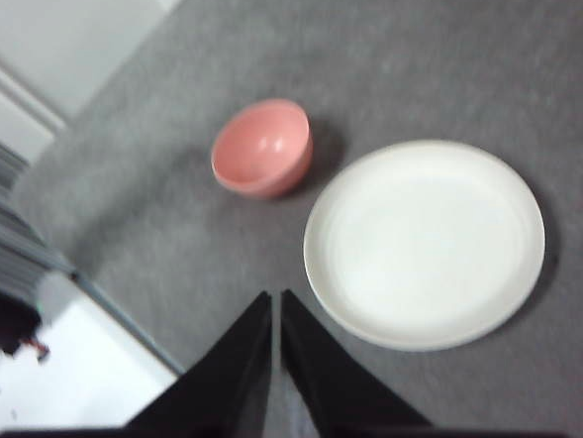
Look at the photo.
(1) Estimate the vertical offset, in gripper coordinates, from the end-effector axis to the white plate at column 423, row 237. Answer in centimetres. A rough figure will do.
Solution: 11cm down
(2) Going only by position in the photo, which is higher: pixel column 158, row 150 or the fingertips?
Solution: Pixel column 158, row 150
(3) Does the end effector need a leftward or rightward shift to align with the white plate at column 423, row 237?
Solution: Right
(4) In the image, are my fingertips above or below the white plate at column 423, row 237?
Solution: Below
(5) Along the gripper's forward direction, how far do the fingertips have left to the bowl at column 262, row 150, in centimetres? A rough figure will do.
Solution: 43cm
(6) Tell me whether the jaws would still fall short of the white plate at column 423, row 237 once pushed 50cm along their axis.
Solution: Nope
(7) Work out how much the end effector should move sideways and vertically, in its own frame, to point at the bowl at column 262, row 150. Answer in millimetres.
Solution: 14mm to the left, then 70mm down
